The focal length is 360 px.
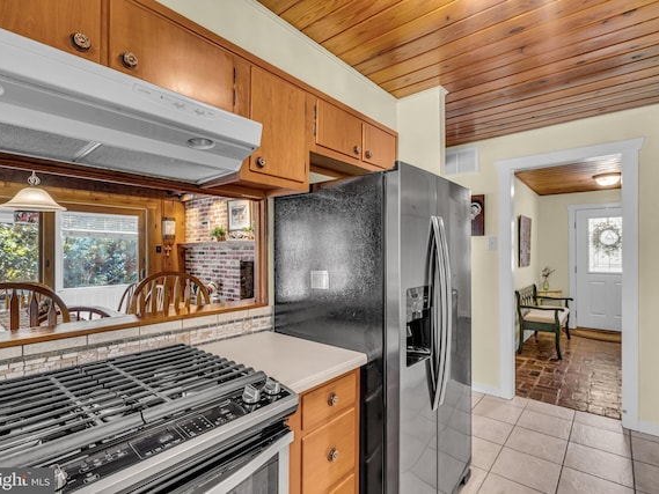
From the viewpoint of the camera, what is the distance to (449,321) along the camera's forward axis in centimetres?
170

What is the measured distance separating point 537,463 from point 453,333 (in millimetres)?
1206

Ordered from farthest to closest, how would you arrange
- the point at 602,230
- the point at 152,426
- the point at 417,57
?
the point at 602,230, the point at 417,57, the point at 152,426

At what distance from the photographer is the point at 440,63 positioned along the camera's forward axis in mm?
2012

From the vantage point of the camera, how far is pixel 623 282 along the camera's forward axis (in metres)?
2.66

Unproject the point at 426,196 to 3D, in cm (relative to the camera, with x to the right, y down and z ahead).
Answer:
(45, -24, 165)

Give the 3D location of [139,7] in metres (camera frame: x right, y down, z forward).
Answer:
(-0.62, -0.79, 1.21)

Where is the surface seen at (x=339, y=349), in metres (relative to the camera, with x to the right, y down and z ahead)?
(0.05, 0.47, 1.64)

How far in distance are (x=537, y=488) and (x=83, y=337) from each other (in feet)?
7.96

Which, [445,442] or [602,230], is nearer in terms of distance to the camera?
[445,442]

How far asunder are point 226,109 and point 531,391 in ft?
11.8

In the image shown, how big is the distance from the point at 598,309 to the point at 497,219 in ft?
13.0

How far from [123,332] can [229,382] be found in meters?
0.65

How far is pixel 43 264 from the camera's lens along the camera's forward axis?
2960 millimetres

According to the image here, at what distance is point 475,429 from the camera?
2.68 metres

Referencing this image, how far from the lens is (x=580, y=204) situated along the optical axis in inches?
231

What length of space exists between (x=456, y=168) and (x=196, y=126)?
3.12 meters

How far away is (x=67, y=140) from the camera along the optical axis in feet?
3.63

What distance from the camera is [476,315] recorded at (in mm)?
3402

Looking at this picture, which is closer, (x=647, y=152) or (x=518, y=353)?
(x=647, y=152)

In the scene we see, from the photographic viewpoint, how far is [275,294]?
2.00 m

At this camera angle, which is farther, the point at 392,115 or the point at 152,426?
the point at 392,115

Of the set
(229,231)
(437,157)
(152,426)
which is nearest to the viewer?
(152,426)
